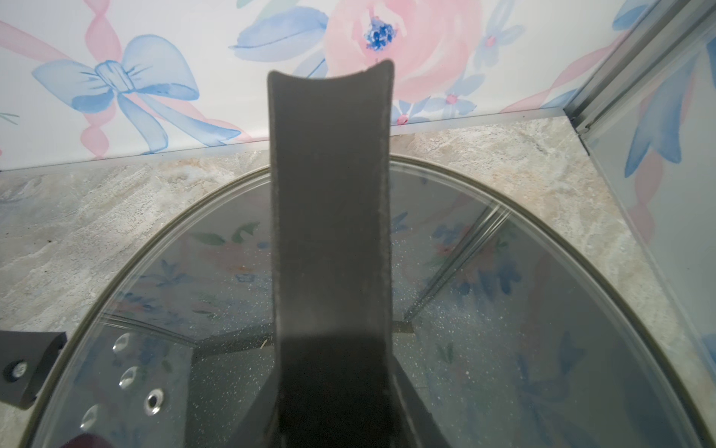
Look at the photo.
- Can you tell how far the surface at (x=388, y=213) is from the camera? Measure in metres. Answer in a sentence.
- The range from the camera to the surface at (x=388, y=213) is 0.08 m.
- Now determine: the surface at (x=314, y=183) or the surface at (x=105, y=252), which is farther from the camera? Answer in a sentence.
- As for the surface at (x=314, y=183) and the surface at (x=105, y=252), the farther away is the surface at (x=105, y=252).
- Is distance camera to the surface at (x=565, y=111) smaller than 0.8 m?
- yes
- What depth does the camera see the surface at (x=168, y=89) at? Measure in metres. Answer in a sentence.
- Seen from the camera, the surface at (x=168, y=89) lies at a depth of 0.26 m.
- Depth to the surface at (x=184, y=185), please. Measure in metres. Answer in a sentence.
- The camera sees the surface at (x=184, y=185) at a depth of 0.29 m.
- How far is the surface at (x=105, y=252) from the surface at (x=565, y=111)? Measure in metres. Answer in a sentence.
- The surface at (x=565, y=111) lies at a distance from the surface at (x=105, y=252) of about 0.58 m.
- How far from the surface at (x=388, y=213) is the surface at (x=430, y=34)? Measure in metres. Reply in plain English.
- Straight-line distance, the surface at (x=430, y=34) to the surface at (x=388, y=213): 0.25 m.
